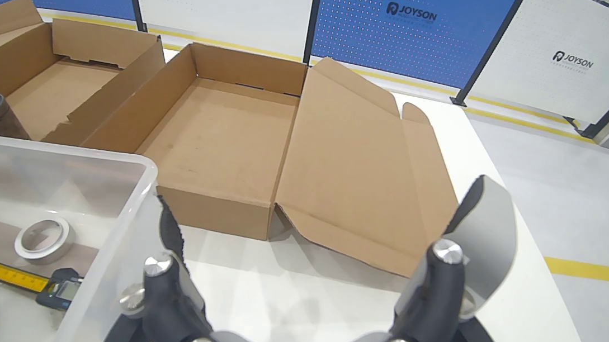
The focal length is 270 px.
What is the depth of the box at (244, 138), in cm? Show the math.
Real span ≈ 48.3 cm
Opposite edges: (117, 109), (452, 186)
Apparent span = √((452 - 117)² + (186 - 109)²) = 344 px
Distance from the camera = focal length × real span / apparent span = 270 × 48.3 / 344 = 37.9 cm
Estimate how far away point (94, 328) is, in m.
0.161
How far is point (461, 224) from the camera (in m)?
0.089
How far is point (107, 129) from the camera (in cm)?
30.4
